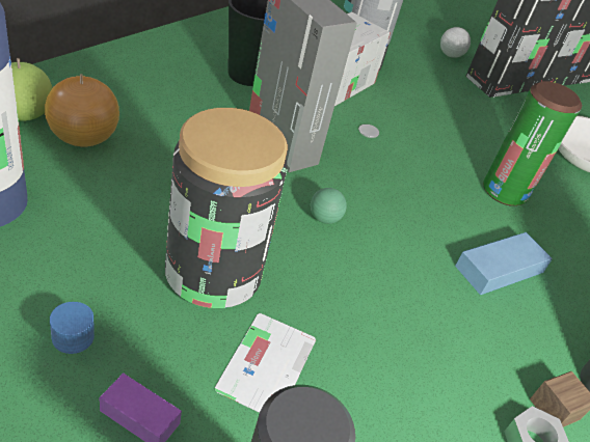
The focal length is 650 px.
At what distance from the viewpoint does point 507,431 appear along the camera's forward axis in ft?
1.694

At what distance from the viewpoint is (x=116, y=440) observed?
0.455m

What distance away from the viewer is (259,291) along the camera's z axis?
578 mm

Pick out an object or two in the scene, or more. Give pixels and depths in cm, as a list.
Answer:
- can (531, 142): 67.6 cm
- card (265, 362): 52.4 cm
- nut (544, 431): 51.8 cm

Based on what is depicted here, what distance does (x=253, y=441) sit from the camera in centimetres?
34.9

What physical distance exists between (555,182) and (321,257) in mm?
341

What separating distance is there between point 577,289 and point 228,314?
35.5cm

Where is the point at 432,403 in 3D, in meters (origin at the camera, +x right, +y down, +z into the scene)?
(0.111, 0.147, 0.528)

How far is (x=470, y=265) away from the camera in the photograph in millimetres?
630

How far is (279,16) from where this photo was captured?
641 mm

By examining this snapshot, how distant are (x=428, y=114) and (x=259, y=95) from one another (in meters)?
0.249

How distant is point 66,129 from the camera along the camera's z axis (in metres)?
0.634

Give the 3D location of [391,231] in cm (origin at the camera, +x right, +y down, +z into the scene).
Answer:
(9.8, 1.1, 66.8)

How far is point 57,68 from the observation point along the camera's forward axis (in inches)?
30.11
